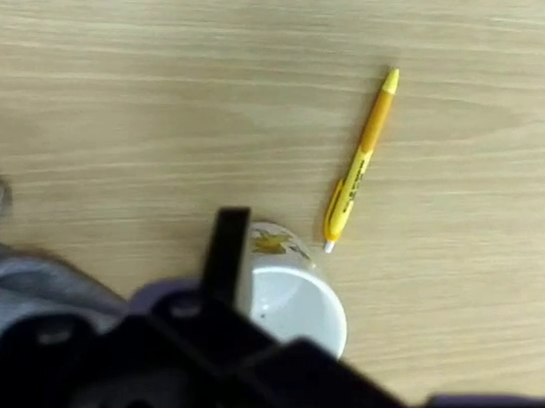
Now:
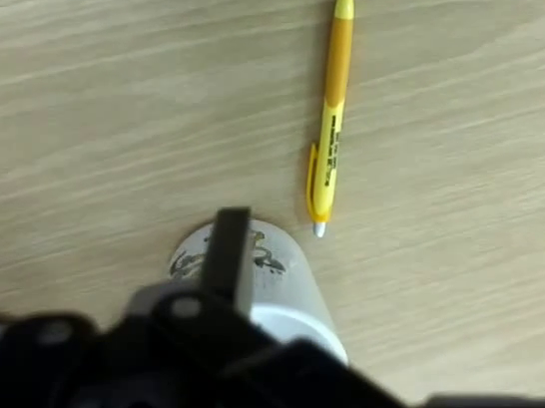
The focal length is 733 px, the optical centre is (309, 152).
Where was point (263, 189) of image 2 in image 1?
[295, 205]
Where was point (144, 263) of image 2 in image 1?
[190, 245]
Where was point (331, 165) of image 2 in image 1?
[351, 197]
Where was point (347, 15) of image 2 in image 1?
[391, 91]
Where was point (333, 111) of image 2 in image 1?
[363, 157]
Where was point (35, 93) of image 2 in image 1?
[158, 92]
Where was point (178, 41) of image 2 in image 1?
[270, 80]
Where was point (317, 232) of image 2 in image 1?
[326, 250]
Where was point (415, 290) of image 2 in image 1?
[384, 318]
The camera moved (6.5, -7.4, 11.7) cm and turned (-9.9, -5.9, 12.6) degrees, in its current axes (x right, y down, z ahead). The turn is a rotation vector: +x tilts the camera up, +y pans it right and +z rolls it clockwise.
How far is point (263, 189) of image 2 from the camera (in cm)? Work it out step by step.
Same point in image 1: (295, 205)
Lens distortion: small
Without the rotation = (295, 205) rotated by (9.9, 5.9, -12.6) degrees = (368, 72)
Parallax in y = 72 - 189 = -117 px
Pixels from centre = 72 - 152 = -80 px
Depth = (focal length * move down - pixels from centre * move ahead) / parallax = (733 * (-7.4) - (-80) * 11.7) / (-117) = (-5424.2 - (-936)) / (-117) = -4488.2 / (-117) = 38.4 cm
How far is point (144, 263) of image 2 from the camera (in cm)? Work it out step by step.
Same point in image 1: (190, 245)
Lens distortion: small
Without the rotation = (190, 245) rotated by (9.9, 5.9, -12.6) degrees = (276, 133)
Parallax in x = 276 - 144 = 132 px
Pixels from centre = 276 - 309 = -33 px
Depth = (focal length * move right - pixels from centre * move ahead) / parallax = (733 * 6.5 - (-33) * 11.7) / 132 = (4764.5 - (-386.1)) / 132 = 5150.6 / 132 = 39.0 cm
